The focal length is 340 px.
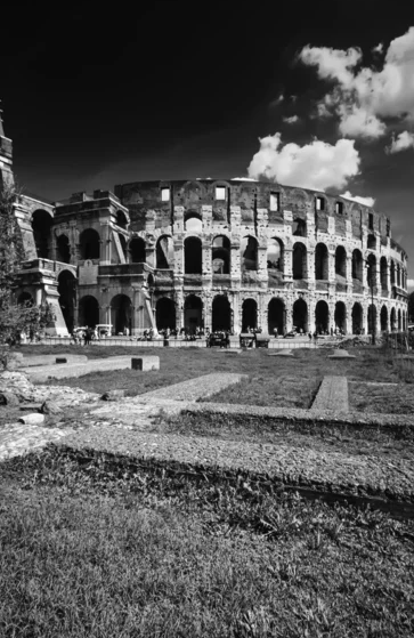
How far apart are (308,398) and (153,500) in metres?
3.98

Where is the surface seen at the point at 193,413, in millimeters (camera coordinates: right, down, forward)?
(-174, 1220, 4353)

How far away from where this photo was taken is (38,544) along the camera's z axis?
5.62 ft

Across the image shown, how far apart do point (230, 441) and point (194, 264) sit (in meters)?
37.9

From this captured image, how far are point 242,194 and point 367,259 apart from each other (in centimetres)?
1714

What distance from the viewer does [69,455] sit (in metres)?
2.88

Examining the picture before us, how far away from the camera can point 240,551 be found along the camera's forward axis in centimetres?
172

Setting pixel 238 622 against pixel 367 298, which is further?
pixel 367 298

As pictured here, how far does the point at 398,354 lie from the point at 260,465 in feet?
43.7

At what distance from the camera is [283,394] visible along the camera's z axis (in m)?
5.98

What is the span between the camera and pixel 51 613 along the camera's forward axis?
1309mm

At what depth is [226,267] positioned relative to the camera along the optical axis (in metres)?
40.1

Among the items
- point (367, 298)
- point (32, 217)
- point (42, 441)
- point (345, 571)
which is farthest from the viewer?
point (367, 298)

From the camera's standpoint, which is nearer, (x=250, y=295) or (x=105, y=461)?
(x=105, y=461)

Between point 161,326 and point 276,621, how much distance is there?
35219 millimetres

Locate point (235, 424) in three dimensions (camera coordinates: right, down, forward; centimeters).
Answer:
(35, 127, 407)

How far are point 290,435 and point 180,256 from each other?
99.7ft

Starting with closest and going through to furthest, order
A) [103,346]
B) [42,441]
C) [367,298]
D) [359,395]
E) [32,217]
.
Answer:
1. [42,441]
2. [359,395]
3. [103,346]
4. [32,217]
5. [367,298]

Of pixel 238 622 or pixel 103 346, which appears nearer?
pixel 238 622

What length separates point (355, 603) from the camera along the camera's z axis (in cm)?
137

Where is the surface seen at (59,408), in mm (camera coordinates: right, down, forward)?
(-2056, 1244, 4757)

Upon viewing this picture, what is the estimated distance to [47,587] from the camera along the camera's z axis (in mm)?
1455

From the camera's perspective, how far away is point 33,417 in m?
4.21
